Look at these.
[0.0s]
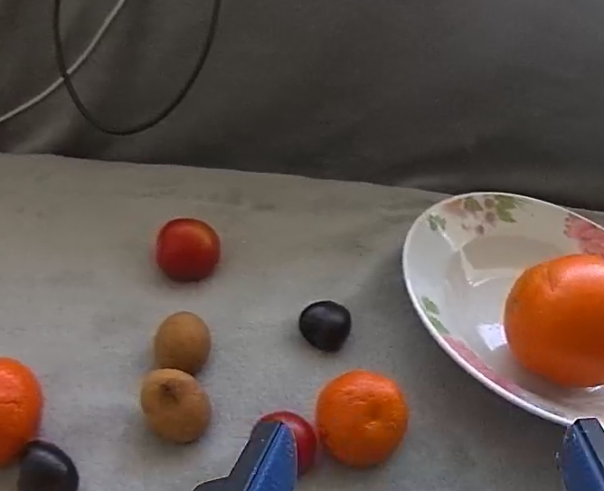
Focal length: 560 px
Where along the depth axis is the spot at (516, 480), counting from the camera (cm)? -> 20.8 cm, roughly.
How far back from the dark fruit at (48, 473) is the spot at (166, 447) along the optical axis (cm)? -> The spot at (166, 447) is farther by 3.3 cm.
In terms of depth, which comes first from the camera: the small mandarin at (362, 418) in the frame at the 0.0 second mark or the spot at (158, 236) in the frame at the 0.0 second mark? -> The small mandarin at (362, 418) in the frame at the 0.0 second mark is in front.
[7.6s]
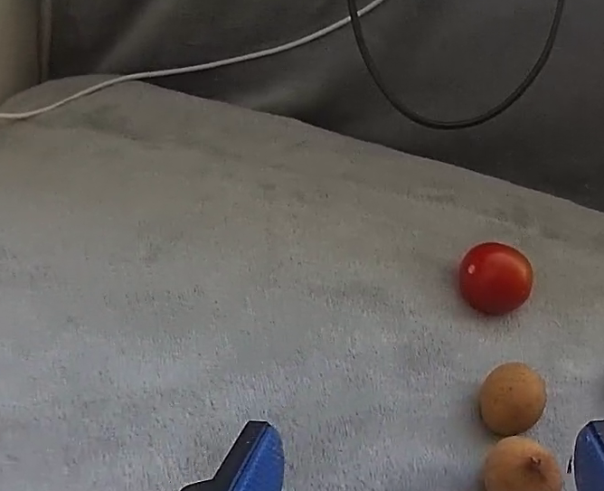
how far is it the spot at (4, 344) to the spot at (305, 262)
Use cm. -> Around 12.4 cm, point to point.
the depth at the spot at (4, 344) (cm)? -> 17.6 cm.
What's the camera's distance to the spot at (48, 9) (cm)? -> It's about 27.8 cm away.
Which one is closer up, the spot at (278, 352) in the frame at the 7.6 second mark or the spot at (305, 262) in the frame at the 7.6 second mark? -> The spot at (278, 352) in the frame at the 7.6 second mark is closer.
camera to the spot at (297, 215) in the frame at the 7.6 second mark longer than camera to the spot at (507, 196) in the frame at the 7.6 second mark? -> no
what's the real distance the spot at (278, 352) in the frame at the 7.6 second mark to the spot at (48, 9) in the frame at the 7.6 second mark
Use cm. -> Somewhere around 24.0 cm.
